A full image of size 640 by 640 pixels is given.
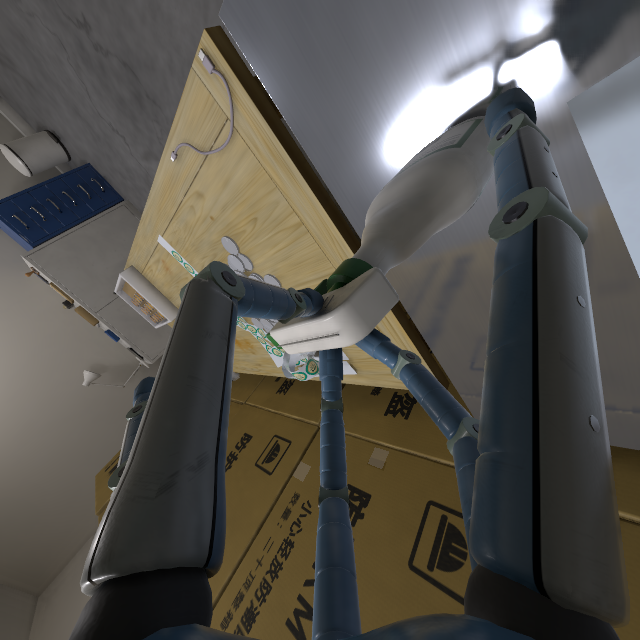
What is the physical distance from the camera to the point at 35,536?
2.29 metres

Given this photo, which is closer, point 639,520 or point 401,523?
point 639,520

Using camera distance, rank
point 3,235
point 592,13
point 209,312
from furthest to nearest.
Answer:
point 3,235 > point 592,13 > point 209,312

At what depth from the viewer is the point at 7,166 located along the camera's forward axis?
7.926ft

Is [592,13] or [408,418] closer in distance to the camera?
[592,13]

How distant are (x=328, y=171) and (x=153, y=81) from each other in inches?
66.88

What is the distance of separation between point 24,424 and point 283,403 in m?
2.58

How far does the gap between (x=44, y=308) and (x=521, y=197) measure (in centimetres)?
345.7

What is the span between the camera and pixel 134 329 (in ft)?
7.97

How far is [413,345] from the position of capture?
2.006ft

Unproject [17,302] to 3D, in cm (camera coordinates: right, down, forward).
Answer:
(-256.9, -14.9, 236.8)

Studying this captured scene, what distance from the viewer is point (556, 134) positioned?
25.0 centimetres

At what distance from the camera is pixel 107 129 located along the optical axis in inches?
76.29

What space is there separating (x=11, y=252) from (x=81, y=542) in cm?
259.2

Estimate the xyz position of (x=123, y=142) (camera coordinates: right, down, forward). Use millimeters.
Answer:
(-1371, -1238, 1945)

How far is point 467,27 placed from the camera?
0.23 metres

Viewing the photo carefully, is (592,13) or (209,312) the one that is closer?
(209,312)

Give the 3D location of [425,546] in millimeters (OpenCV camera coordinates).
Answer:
(209, 449, 552)

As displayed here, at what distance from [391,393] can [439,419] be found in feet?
2.73

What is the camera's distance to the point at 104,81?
1626mm

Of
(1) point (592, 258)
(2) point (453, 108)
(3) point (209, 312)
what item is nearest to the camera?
(3) point (209, 312)

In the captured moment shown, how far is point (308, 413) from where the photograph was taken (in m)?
1.09

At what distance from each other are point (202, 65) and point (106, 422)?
3204mm
